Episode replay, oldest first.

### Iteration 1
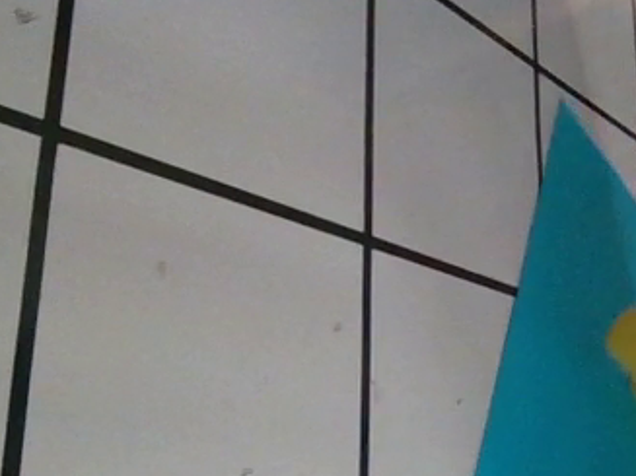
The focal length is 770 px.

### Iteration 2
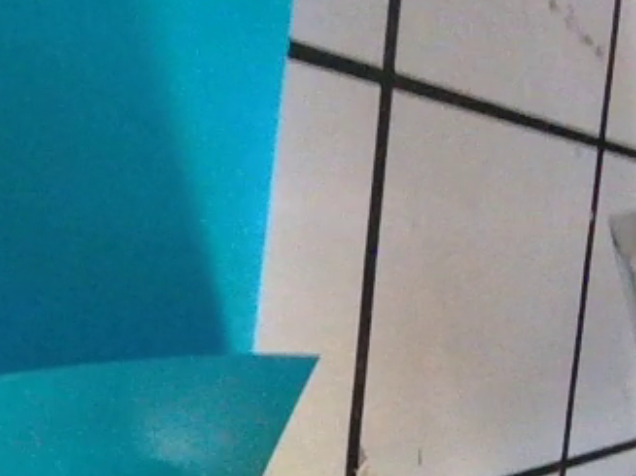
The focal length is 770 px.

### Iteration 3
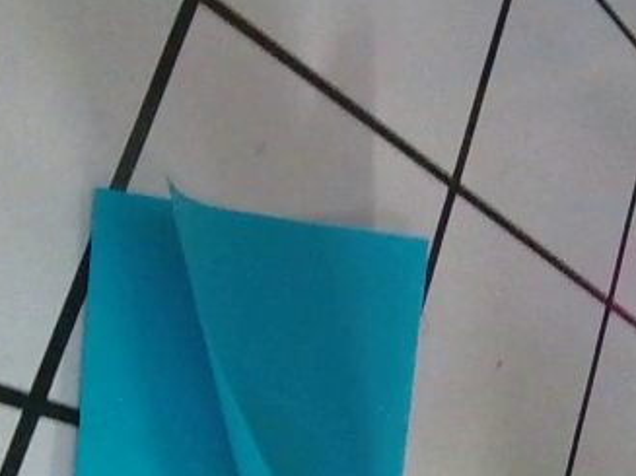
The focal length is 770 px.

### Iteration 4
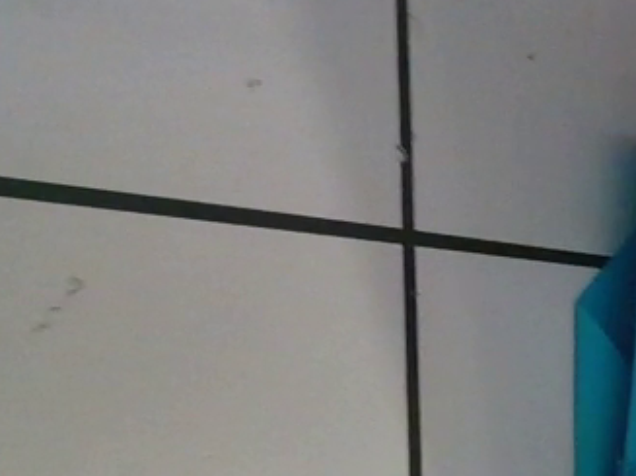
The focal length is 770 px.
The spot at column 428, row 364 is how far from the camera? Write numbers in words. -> one hundred eighty-four millimetres
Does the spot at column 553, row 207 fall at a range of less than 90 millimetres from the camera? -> no
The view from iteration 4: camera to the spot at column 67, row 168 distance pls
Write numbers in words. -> one hundred fifty-two millimetres
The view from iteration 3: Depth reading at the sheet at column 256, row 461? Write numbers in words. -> one hundred eighty-two millimetres
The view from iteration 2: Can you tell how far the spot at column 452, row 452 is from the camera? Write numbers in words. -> one hundred ninety-six millimetres
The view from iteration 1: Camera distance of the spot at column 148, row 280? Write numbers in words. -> one hundred seventy-four millimetres
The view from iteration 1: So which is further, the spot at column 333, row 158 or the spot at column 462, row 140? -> the spot at column 462, row 140
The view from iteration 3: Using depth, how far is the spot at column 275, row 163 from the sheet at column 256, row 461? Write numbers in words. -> seventy-four millimetres
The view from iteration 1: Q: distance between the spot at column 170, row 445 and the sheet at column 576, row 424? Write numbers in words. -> one hundred eighty-four millimetres
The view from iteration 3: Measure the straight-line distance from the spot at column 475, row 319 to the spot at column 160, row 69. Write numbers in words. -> one hundred twenty-eight millimetres
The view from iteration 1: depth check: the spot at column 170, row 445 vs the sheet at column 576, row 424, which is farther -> the sheet at column 576, row 424
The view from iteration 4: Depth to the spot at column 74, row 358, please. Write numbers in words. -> one hundred forty-four millimetres
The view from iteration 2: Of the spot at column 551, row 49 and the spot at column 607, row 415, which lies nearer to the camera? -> the spot at column 551, row 49
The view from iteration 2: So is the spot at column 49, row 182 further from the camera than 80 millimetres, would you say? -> yes
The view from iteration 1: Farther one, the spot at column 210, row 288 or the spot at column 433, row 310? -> the spot at column 433, row 310
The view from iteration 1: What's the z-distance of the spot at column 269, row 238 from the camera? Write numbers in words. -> two hundred two millimetres
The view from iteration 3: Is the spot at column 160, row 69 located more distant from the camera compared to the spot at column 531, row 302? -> no
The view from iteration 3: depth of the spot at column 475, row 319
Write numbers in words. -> two hundred forty-six millimetres
